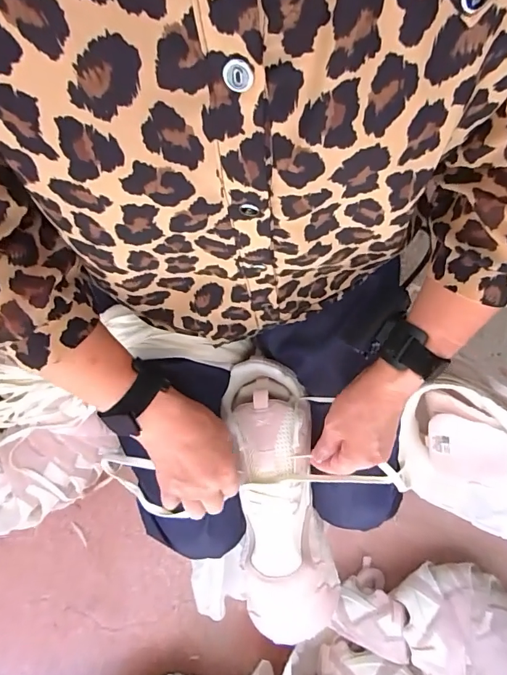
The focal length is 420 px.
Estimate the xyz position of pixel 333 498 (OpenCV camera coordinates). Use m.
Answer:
(0.084, 0.169, 0.436)

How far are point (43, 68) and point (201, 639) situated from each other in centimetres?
89.5

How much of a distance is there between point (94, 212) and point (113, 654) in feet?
2.82

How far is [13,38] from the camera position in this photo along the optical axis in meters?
0.16

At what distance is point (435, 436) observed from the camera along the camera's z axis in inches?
20.18

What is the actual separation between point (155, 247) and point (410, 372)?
0.21m

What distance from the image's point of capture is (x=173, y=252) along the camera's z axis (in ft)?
0.92

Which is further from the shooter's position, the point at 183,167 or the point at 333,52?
the point at 183,167

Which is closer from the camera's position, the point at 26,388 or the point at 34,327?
the point at 34,327

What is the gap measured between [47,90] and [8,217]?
0.11 metres

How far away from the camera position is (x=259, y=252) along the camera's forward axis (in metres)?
0.28

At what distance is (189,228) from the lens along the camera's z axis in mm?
247

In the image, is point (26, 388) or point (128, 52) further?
point (26, 388)

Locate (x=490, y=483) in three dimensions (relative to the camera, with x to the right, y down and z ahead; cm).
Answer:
(26.0, 16.1, 45.5)

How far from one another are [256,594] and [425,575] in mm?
410

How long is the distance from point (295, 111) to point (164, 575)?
2.716 ft

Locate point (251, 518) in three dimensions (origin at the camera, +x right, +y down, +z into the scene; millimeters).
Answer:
(-2, 192, 441)

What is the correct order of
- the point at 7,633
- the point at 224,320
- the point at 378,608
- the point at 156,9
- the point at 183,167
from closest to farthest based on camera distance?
the point at 156,9
the point at 183,167
the point at 224,320
the point at 378,608
the point at 7,633

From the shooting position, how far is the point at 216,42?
0.524 feet

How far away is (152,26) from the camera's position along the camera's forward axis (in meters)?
0.16

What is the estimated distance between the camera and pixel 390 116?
19.0cm

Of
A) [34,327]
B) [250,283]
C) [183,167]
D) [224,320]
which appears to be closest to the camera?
[183,167]

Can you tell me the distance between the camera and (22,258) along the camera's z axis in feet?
0.90
